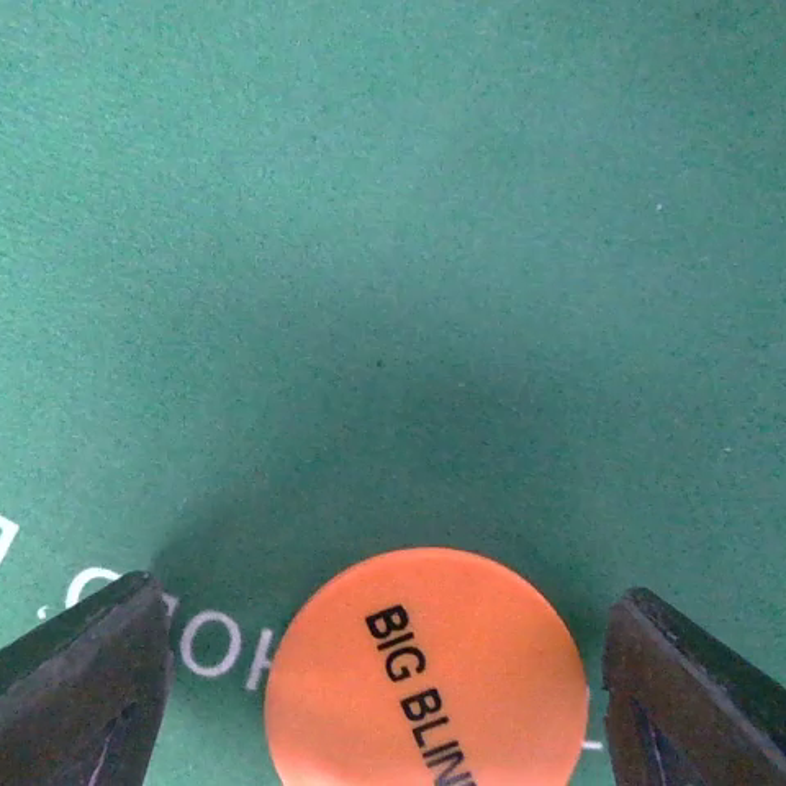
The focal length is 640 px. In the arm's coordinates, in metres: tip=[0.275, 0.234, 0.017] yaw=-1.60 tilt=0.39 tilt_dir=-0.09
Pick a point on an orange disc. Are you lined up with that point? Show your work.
Orange disc: pixel (428, 673)
Going straight down, the gripper lands at: (394, 619)
Offset right in the picture ≈ 0.005 m
Offset up in the picture ≈ -0.008 m
Picture right, in the arm's axes = (cos(yaw), sin(yaw)) = (cos(-1.60), sin(-1.60)) = (-0.029, -1.000)
Picture up, in the arm's axes = (-sin(yaw), cos(yaw)) = (1.000, -0.029)
Move = offset right × picture right + offset up × picture up = 0.005 × (-0.029, -1.000) + (-0.008) × (1.000, -0.029) = (-0.008, -0.005) m
New position = tip + move = (0.275, 0.234) + (-0.008, -0.005) = (0.267, 0.229) m
Length of the move = √((-0.008)² + (-0.005)²) = 0.009 m
Lined up (within 0.02 m)? 0.009 < 0.02, so yes
